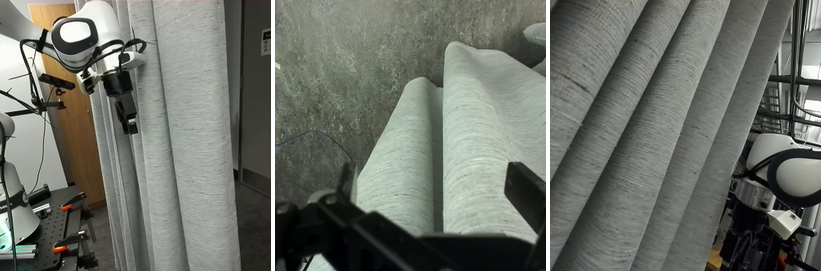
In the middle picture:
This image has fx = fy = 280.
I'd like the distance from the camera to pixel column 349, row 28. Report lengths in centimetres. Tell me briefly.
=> From where the picture was taken, pixel column 349, row 28 is about 148.3 centimetres away.
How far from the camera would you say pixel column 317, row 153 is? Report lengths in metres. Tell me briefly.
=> Pixel column 317, row 153 lies at roughly 1.809 metres from the camera.
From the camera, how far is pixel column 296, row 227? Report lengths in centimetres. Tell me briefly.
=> In camera coordinates, pixel column 296, row 227 has a depth of 10.3 centimetres.
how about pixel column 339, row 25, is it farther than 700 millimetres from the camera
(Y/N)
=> Y.
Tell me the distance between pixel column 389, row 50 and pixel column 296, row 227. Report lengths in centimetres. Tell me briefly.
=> distance from pixel column 389, row 50 to pixel column 296, row 227 is roughly 148.0 centimetres
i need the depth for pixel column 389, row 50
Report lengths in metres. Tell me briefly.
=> Pixel column 389, row 50 is at a depth of 1.495 metres.
